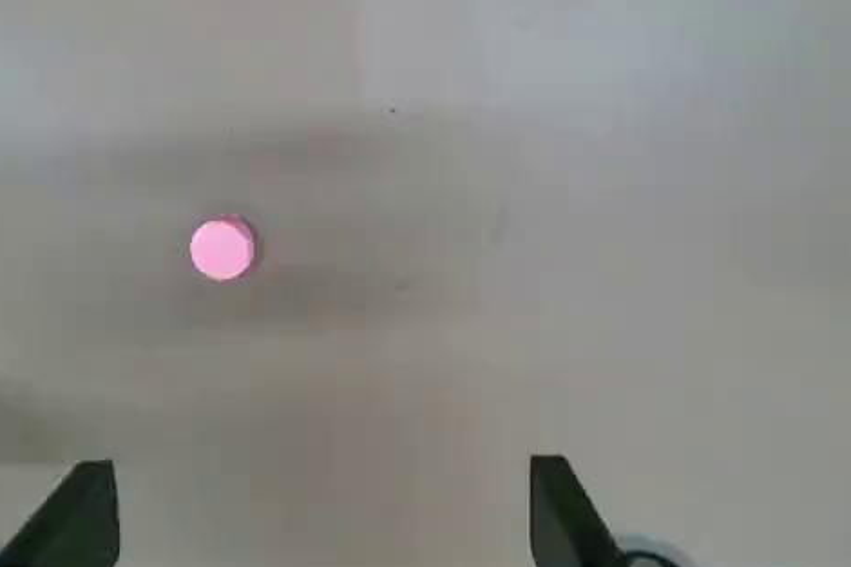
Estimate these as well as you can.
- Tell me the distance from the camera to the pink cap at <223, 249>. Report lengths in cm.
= 44.8
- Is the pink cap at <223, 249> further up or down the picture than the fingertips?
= up
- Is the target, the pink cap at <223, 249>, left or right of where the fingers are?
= left
